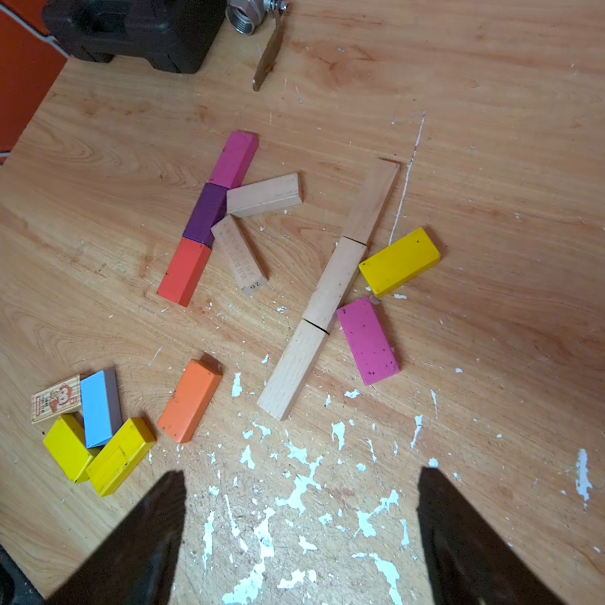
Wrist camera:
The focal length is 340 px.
Is the orange block at (x=191, y=400) less than 0.53 m from the gripper's fingertips? Write 1 for yes and 0 for no.
1
How far forward must the end effector still travel before its fingertips come level with the printed at (x=55, y=400), in m?
0.192 m
Which way to the printed at (x=55, y=400) from the tool tip, left or right?
left
